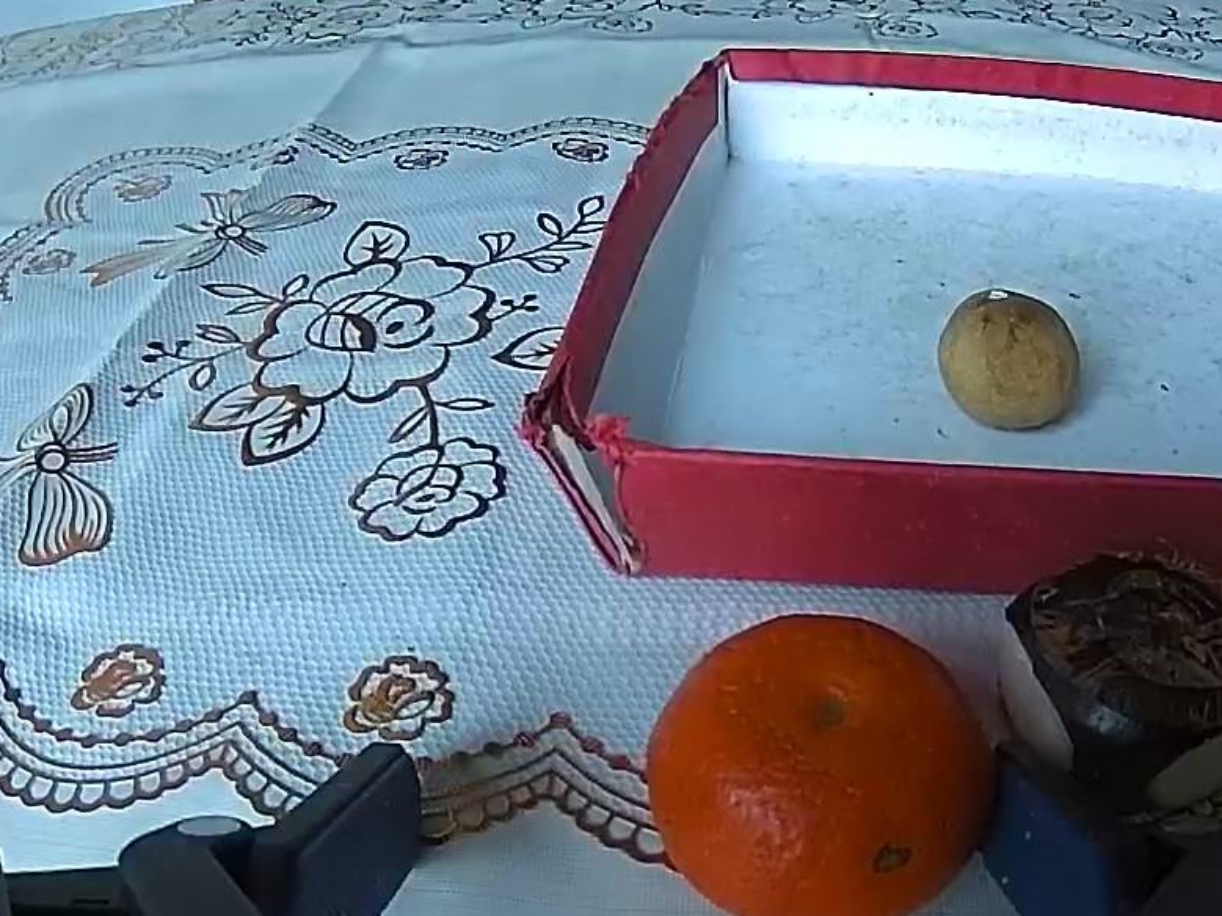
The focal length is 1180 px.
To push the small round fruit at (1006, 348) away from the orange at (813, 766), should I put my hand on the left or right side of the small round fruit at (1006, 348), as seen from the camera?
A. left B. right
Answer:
A
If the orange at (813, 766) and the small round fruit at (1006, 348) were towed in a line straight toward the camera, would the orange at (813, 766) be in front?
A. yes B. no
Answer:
A
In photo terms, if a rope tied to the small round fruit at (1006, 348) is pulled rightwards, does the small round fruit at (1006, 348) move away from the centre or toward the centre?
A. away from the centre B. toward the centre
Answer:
A
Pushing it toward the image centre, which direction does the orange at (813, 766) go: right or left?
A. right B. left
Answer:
B
